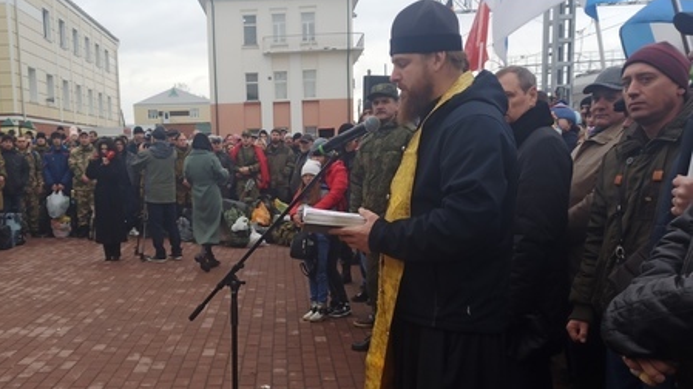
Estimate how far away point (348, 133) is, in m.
3.096
